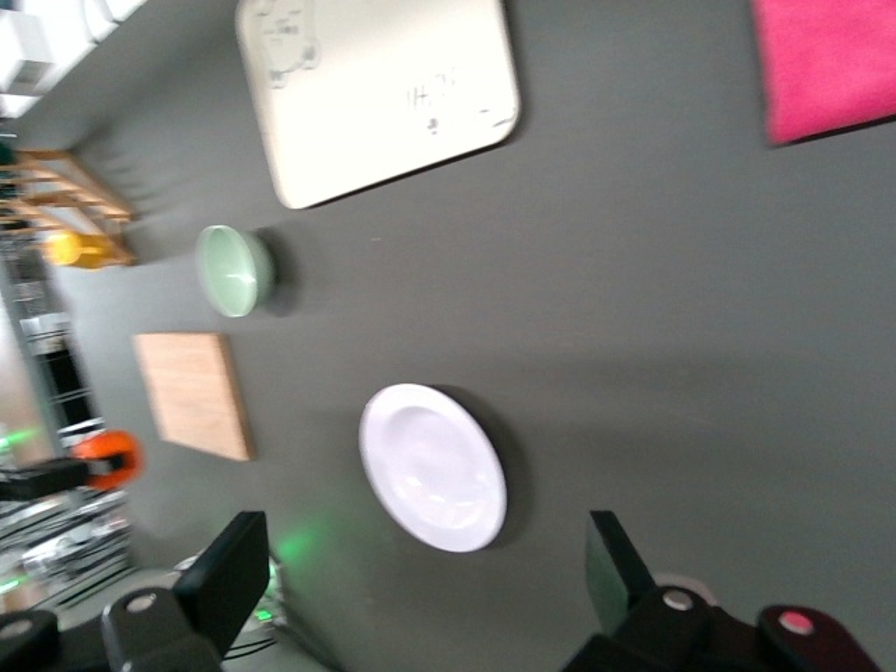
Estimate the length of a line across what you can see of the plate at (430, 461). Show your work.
Actual size ≈ 21.9 cm
Opposite edges: (392, 386), (473, 549)
Apparent size = √((473 - 392)² + (549 - 386)²) = 182 px
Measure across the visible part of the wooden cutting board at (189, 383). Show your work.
Actual size ≈ 24.5 cm
Opposite edges: (177, 333), (207, 451)
Apparent size = √((207 - 177)² + (451 - 333)²) = 122 px
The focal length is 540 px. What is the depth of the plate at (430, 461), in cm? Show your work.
Depth = focal length · actual size / apparent size = 540 · 21.9 / 182 = 65.0 cm
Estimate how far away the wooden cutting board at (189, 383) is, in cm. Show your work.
Depth = focal length · actual size / apparent size = 540 · 24.5 / 122 = 108.4 cm
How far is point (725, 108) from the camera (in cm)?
40.4
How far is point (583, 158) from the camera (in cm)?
47.9
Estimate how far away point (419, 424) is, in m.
0.677
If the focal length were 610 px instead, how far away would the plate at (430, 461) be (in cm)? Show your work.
Depth = focal length · actual size / apparent size = 610 · 21.9 / 182 = 73.4 cm
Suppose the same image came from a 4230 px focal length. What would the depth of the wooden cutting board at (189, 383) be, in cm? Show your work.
Depth = focal length · actual size / apparent size = 4230 · 24.5 / 122 = 849.5 cm
